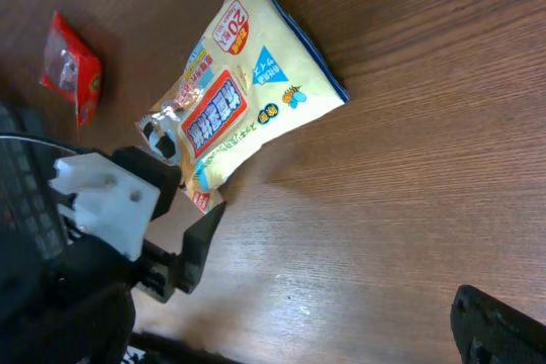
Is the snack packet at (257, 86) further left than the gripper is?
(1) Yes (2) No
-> 1
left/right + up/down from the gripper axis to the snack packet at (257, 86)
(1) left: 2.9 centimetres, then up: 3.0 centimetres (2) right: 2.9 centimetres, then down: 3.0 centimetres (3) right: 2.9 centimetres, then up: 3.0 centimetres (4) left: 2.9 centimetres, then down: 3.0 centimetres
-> 1
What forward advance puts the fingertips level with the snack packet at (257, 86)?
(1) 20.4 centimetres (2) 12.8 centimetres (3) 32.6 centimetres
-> 1
